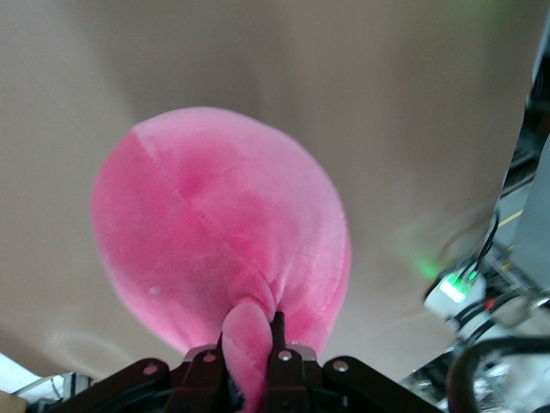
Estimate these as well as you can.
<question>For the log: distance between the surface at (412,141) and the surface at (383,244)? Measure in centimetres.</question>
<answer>29.6 centimetres</answer>
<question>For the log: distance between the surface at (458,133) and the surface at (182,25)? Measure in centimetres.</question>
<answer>64.3 centimetres</answer>
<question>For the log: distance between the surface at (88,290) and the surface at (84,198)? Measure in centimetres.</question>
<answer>18.6 centimetres</answer>
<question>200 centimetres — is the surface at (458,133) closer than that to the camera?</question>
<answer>yes</answer>
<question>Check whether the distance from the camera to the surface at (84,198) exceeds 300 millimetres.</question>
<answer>yes</answer>
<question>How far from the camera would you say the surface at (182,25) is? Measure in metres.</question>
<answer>0.410 metres</answer>
